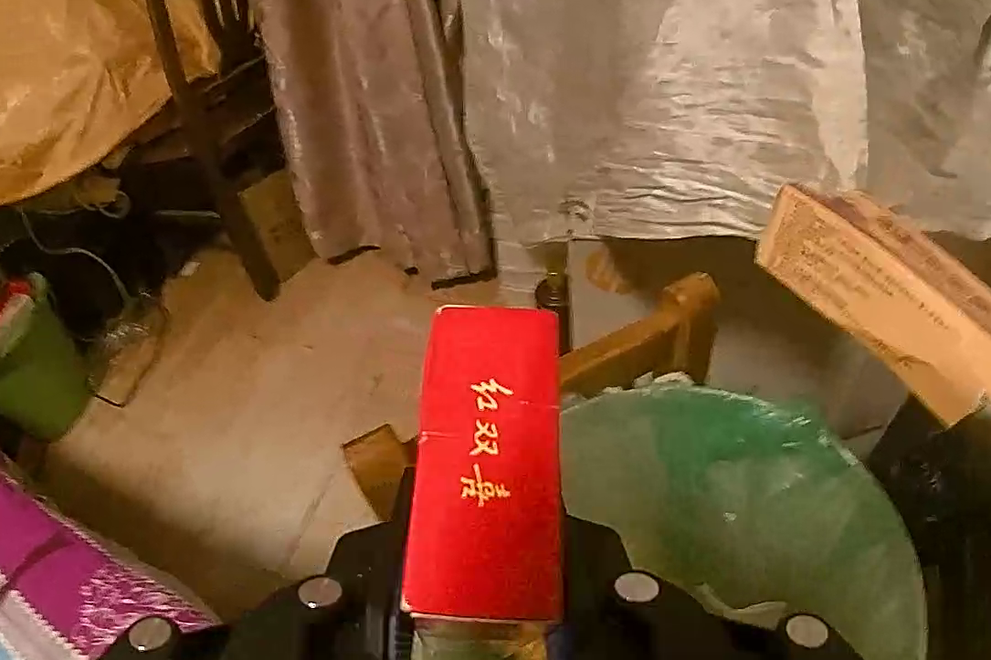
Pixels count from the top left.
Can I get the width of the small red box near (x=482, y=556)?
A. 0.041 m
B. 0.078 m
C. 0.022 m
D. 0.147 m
C. 0.022 m
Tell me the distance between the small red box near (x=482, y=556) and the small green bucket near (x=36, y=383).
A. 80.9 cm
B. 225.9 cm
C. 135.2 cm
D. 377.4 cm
C. 135.2 cm
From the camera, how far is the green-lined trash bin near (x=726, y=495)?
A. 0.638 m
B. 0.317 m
B. 0.317 m
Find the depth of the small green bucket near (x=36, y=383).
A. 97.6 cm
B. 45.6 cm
A. 97.6 cm
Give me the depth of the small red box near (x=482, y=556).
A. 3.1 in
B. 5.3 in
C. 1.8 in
A. 3.1 in
